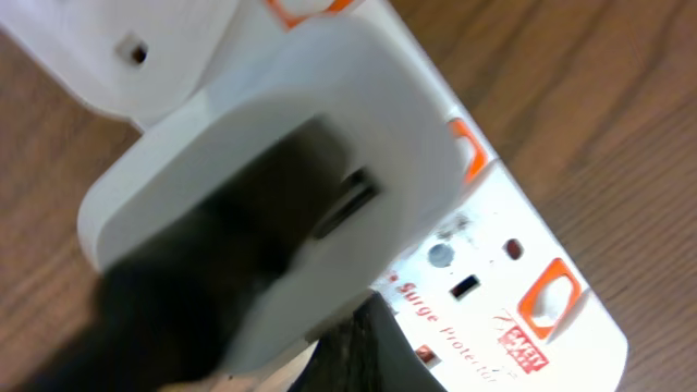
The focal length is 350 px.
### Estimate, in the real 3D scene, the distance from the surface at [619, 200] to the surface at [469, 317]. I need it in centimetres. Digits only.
7.4

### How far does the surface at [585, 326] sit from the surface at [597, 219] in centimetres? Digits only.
4.0

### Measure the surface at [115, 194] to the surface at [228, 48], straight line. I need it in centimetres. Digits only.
4.1

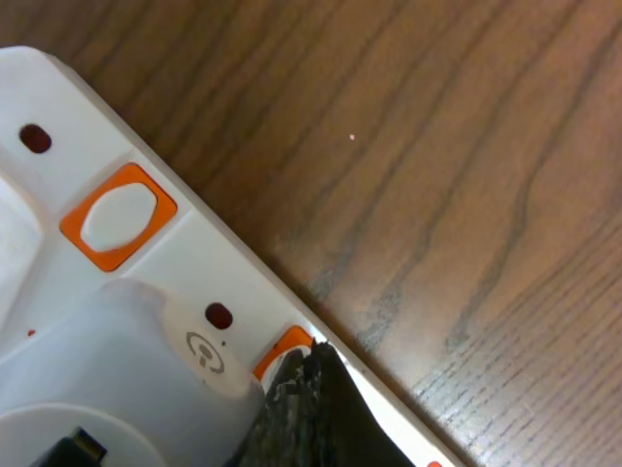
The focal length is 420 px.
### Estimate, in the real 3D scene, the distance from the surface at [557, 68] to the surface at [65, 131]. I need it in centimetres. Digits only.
13.4

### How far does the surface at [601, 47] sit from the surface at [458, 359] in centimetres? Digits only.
10.3

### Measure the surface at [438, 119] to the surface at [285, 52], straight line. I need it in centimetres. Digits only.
4.8

